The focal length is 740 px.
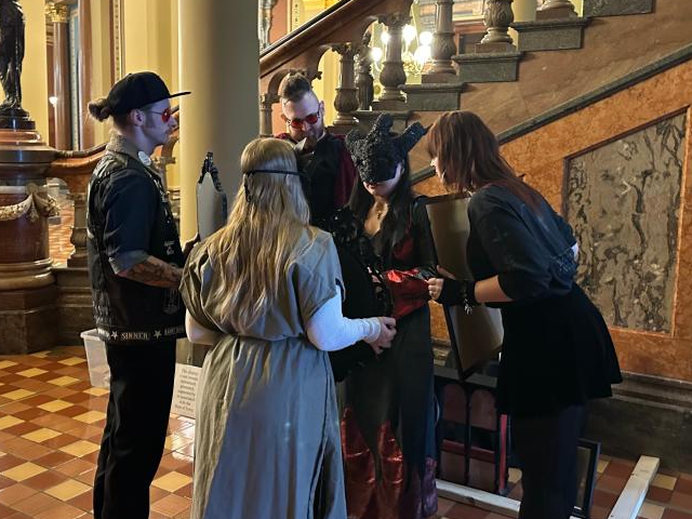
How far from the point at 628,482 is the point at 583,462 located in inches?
16.3

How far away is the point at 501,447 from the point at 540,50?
197 cm

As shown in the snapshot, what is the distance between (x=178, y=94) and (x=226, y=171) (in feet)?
3.73

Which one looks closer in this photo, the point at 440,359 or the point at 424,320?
the point at 424,320

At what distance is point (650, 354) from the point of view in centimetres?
364

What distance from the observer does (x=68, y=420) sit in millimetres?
4137

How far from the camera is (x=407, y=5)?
4.13 meters

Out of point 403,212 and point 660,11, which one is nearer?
point 403,212

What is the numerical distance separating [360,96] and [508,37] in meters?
1.01

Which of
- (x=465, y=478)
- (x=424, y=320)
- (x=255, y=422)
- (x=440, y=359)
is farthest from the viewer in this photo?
(x=440, y=359)

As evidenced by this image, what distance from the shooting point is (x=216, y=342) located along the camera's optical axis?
2.02 meters

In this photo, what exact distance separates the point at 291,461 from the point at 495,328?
1.07 m

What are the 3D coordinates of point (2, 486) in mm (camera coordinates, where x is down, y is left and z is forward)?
(1006, 1526, 3335)

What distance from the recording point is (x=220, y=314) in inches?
74.0

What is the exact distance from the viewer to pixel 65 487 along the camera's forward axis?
10.9 feet

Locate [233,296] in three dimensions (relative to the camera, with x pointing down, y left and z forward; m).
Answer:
(0.09, 0.28, 1.85)

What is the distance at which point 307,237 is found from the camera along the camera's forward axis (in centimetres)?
185

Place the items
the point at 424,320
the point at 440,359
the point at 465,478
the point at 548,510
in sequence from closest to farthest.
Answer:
the point at 548,510 < the point at 424,320 < the point at 465,478 < the point at 440,359

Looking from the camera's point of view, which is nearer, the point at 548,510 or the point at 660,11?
the point at 548,510

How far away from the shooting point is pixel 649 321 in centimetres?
365

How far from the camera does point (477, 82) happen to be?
3.91 m

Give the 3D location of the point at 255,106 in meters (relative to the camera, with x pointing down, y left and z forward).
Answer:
(-0.83, 0.49, 4.01)

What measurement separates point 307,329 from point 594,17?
2.52 m
